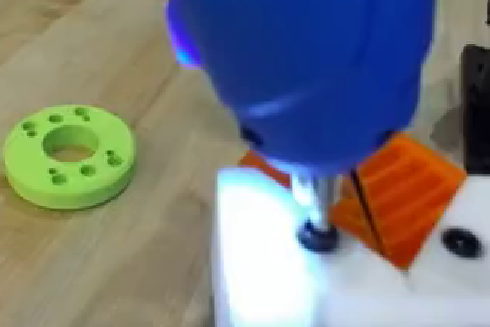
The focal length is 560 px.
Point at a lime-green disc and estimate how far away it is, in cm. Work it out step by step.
Location: (69, 147)
Edges: (3, 157), (135, 157)
Size in the image = 135 - 3 = 132 px
Actual size ≈ 8.4 cm
Depth = focal length · actual size / size in the image = 560 · 8.4 / 132 = 35.6 cm
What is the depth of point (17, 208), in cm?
35.0
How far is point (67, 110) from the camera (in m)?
0.40
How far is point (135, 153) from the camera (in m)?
0.38
